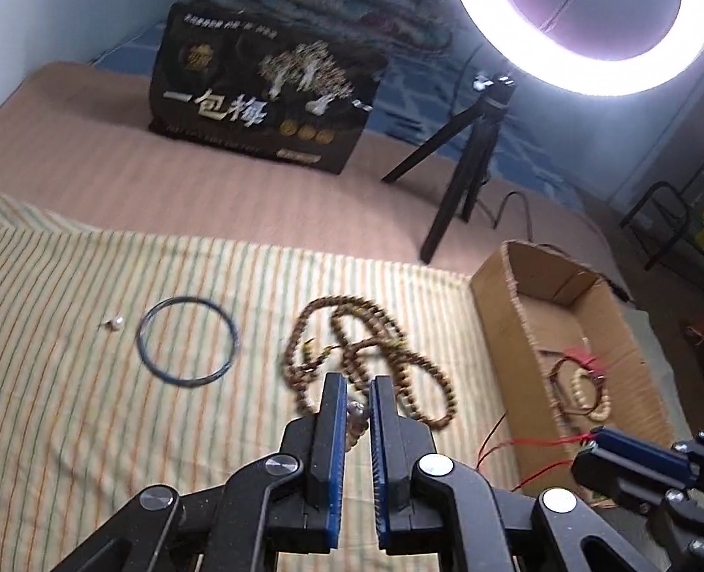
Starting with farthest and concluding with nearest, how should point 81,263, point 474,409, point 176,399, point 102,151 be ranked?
point 102,151 → point 474,409 → point 81,263 → point 176,399

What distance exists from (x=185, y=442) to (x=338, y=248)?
0.726 feet

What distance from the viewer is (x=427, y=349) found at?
0.329m

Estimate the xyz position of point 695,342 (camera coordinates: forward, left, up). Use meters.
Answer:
(1.283, -1.517, -0.250)

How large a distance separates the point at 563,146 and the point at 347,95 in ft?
5.884

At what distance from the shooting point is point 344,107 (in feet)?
1.285

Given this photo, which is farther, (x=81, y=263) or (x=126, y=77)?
(x=126, y=77)

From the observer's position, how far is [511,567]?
49 mm

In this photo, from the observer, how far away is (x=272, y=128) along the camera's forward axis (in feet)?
1.300

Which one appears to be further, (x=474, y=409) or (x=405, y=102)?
(x=405, y=102)

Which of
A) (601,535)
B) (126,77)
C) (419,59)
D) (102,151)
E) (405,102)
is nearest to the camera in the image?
(601,535)

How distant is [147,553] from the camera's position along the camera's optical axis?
51mm

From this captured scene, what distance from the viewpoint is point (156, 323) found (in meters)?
0.254

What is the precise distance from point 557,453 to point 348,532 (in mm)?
150

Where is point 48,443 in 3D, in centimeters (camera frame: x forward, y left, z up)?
(17.2, 17.8, -9.3)

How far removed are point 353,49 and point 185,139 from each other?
20.4cm

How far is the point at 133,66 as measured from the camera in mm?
504

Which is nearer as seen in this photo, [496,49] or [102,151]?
[496,49]

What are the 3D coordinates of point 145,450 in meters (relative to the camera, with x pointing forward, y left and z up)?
(0.199, 0.121, -0.096)

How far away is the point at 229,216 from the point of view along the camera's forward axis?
34.8 cm

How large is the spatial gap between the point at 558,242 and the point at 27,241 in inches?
26.06

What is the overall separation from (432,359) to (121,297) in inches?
9.68

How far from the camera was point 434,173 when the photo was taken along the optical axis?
21.37 inches
